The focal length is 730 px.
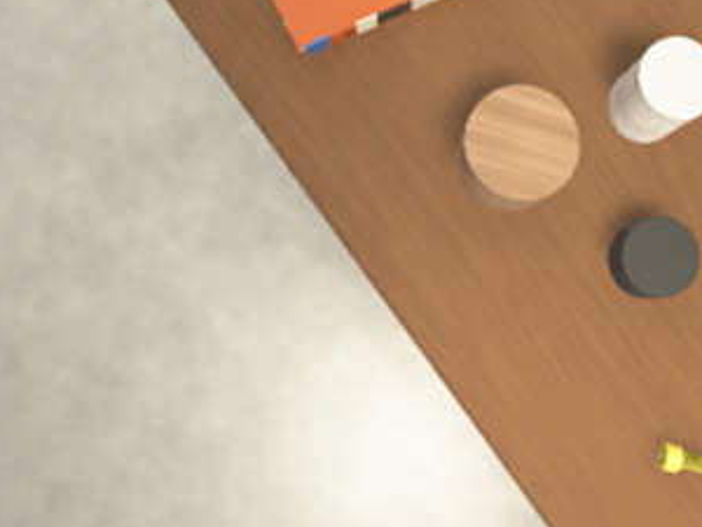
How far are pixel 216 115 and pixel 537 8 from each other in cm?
71.5

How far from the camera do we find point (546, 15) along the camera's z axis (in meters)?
0.350

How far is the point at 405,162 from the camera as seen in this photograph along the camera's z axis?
13.68 inches

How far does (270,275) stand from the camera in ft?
3.265

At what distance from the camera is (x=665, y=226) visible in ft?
1.046

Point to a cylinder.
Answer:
[663,90]

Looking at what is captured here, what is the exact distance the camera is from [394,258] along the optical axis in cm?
34.4

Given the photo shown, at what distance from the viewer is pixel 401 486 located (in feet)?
3.182

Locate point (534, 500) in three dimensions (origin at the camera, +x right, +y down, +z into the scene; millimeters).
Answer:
(87, 112, 334)

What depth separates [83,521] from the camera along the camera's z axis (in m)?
0.983

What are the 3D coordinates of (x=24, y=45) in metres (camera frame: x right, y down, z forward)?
(-0.407, -0.279, 1.027)

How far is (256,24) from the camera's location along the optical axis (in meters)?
0.354
